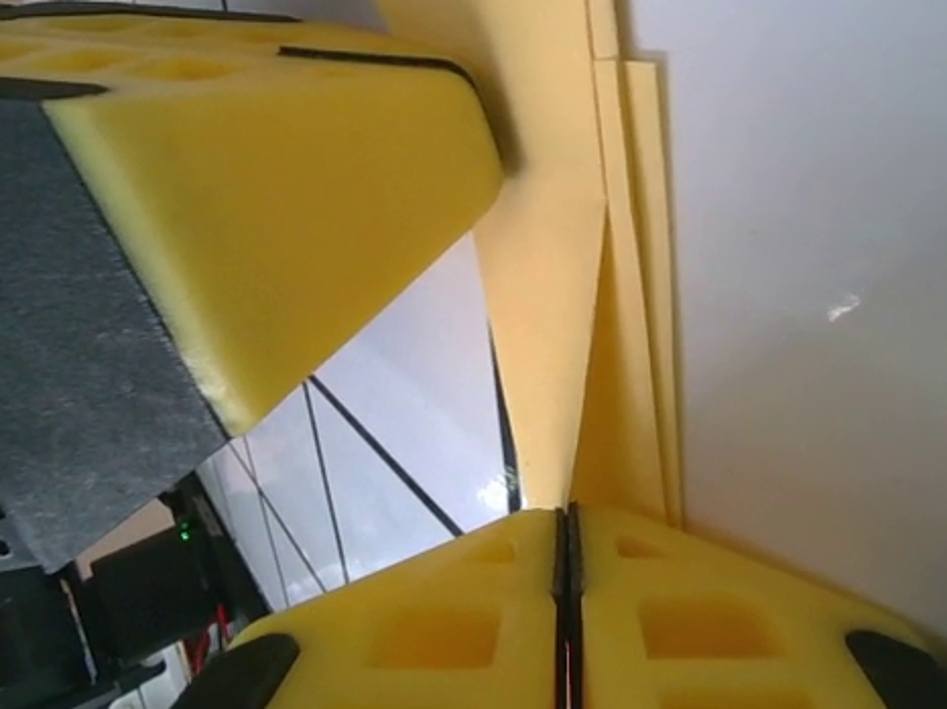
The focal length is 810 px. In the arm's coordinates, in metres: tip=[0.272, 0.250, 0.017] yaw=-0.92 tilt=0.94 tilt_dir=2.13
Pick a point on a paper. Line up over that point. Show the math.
Paper: at (543, 307)
Going straight down, the gripper lands at: (624, 520)
Gap right in the image ~ -0.010 m
Gap up in the image ~ 0.026 m
Image right, in the arm's axes = (cos(yaw), sin(yaw)) = (cos(-0.92), sin(-0.92)) = (0.606, -0.796)
Image up, in the arm's axes = (-sin(yaw), cos(yaw)) = (0.796, 0.606)
Move = gap right * image right + gap up * image up = -0.010 * (0.606, -0.796) + 0.026 * (0.796, 0.606) = (0.015, 0.024) m
New position = tip + move = (0.272, 0.250) + (0.015, 0.024) = (0.287, 0.274) m
Length of the move = sqrt(0.015**2 + 0.024**2) = 0.028 m
Lined up before the move (within 0.02 m)? 0.028 >= 0.02, so no
